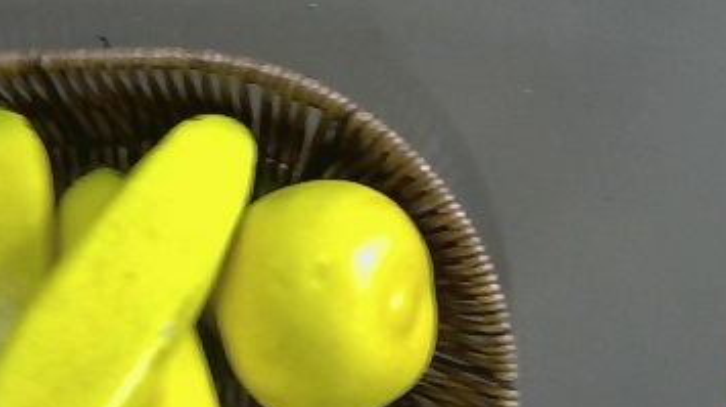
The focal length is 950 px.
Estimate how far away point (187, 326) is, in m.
0.274
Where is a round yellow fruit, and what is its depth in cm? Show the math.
Pixel: (326, 299)
Opposite edges: (215, 303), (436, 303)
Apparent span = 436 − 215 = 221 px
Actual span ≈ 7.2 cm
Depth = focal length × actual span / apparent span = 950 × 7.2 / 221 = 31.0 cm
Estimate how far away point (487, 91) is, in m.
0.358
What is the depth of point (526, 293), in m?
0.362
